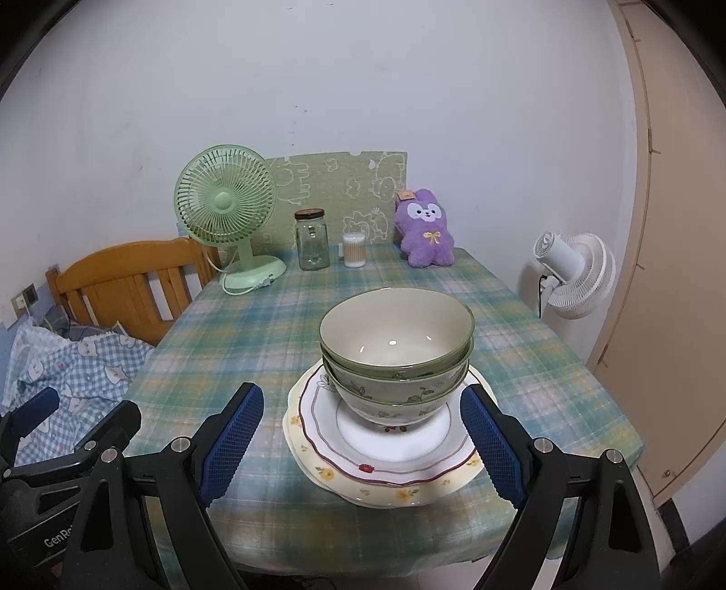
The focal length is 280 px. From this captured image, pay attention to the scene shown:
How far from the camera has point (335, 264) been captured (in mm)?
689

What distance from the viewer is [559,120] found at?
58.4 cm

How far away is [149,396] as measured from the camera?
302 mm

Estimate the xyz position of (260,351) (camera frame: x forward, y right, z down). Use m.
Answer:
(0.395, -0.149, 0.061)

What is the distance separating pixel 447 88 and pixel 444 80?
25mm

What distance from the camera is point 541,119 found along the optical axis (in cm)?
58.9

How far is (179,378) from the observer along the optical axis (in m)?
0.34

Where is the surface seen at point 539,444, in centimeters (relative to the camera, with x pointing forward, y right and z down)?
(6.9, 5.7, 4.3)

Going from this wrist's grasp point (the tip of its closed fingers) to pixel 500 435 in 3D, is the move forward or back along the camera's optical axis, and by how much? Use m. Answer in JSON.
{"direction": "back", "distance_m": 0.052}

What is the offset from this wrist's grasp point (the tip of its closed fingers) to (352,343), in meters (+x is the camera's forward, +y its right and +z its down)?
(0.118, -0.008, -0.007)

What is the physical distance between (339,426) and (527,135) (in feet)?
3.02

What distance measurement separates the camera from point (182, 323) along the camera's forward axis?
1.537ft

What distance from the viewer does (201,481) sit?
5.8cm

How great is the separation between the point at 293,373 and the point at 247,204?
0.34m

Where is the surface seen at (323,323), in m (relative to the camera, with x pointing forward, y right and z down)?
(0.230, -0.031, 0.010)

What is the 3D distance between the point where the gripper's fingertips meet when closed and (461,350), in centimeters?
8.5

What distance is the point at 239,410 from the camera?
0.290ft

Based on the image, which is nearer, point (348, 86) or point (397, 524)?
point (397, 524)

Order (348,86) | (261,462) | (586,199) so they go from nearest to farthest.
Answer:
(261,462)
(348,86)
(586,199)

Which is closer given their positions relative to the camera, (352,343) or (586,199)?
(352,343)

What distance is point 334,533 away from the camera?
178 millimetres

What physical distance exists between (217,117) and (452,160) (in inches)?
25.92

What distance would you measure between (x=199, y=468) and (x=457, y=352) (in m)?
0.16

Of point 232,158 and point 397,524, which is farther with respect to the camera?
point 232,158

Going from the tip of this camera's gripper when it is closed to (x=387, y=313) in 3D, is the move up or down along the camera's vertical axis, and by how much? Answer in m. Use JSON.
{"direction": "up", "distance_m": 0.034}

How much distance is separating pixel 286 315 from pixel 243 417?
408 millimetres

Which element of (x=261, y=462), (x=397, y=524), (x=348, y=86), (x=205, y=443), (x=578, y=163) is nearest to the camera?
(x=205, y=443)
